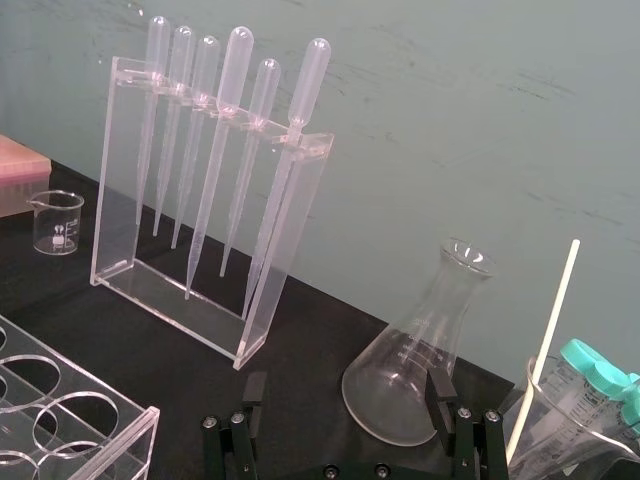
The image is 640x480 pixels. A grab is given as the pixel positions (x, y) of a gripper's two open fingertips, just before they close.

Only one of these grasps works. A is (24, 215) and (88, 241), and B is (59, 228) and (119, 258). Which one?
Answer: A

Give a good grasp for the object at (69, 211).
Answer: [[16, 243], [88, 214]]

